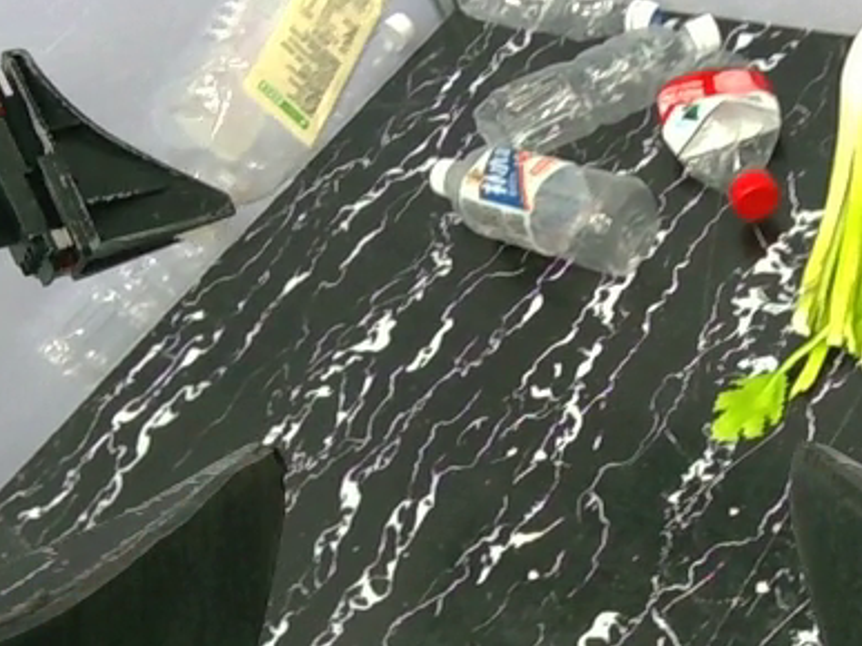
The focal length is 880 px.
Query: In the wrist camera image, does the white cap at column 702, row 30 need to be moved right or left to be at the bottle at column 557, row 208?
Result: left
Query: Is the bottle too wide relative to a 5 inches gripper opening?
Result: no
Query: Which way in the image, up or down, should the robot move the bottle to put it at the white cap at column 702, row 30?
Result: up
